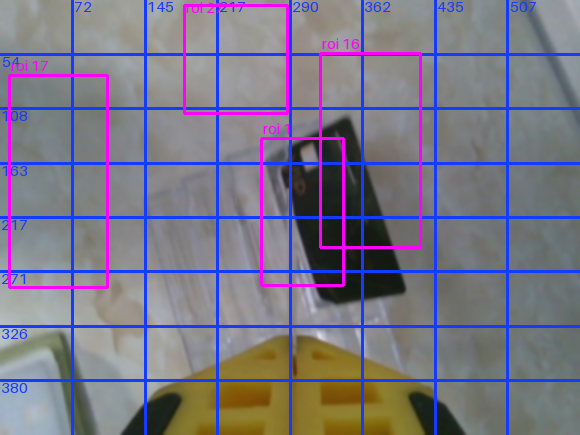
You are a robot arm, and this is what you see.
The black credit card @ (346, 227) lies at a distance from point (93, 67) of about 0.213 meters.
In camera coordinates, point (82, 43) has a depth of 0.248 meters.
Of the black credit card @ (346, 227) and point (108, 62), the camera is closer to the black credit card @ (346, 227).
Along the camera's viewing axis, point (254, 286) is 0.251 meters out.
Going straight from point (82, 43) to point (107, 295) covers 0.176 meters.
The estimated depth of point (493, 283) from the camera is 0.296 meters.
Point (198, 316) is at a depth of 0.240 meters.
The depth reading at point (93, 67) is 0.247 meters.
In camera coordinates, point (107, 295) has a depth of 0.229 meters.
